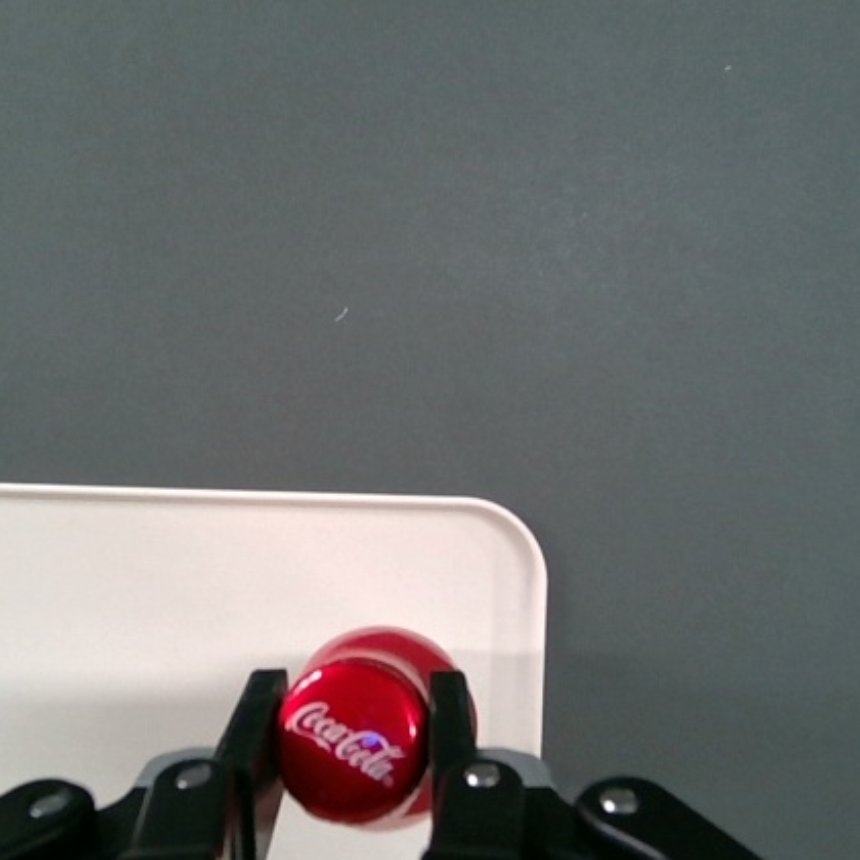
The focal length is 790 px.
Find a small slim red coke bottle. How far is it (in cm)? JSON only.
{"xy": [353, 717], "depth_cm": 13.5}
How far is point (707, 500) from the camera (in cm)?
33.7
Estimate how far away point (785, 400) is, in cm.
33.9
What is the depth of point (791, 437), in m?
0.339
